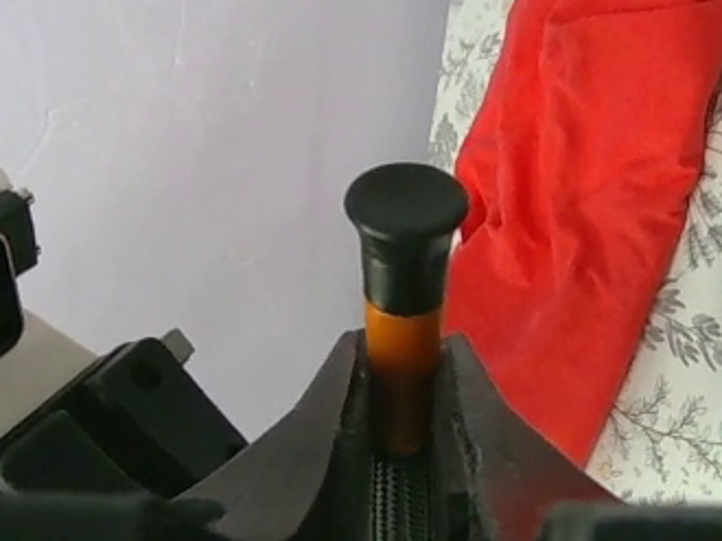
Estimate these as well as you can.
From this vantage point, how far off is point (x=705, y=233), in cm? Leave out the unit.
36.9
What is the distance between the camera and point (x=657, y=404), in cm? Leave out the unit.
39.6
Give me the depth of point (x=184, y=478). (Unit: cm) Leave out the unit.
21.7
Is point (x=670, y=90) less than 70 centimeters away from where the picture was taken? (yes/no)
yes
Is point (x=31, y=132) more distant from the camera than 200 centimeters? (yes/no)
no
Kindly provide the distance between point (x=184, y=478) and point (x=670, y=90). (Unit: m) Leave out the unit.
0.264
